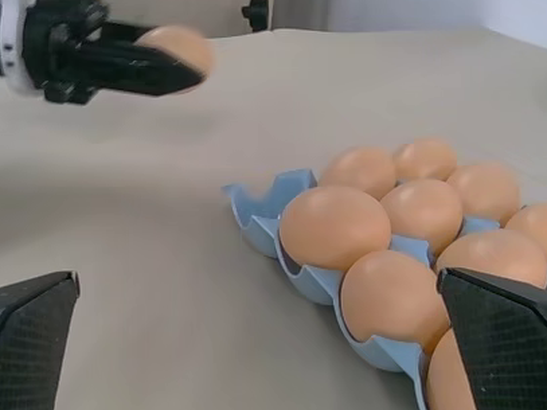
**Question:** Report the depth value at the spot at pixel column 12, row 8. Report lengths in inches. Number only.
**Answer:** 11.0

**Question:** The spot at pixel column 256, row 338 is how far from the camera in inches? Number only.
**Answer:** 9.1

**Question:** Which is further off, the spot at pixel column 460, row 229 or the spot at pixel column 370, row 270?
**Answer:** spot at pixel column 460, row 229

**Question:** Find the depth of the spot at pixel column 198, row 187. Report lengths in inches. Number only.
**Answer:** 13.6

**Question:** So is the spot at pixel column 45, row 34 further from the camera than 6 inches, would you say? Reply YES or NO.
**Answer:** YES

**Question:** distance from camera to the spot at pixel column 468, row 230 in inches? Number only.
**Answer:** 10.1

